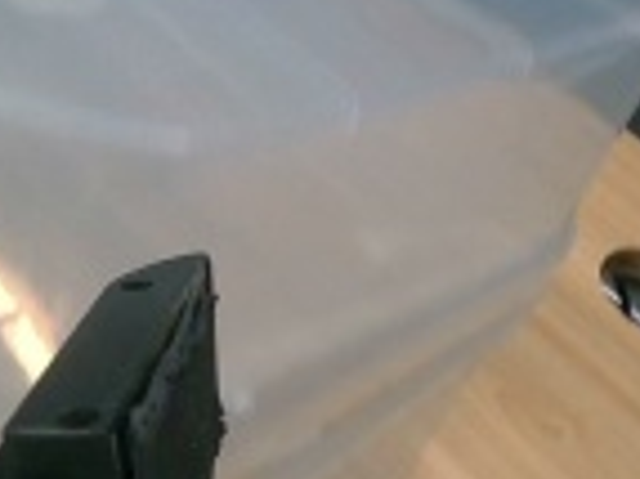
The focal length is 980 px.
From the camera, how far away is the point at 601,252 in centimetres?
41.8

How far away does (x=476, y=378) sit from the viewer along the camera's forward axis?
355 mm

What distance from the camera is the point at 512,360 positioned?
0.365 metres

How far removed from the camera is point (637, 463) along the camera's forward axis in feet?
1.131

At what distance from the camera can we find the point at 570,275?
1.327 feet
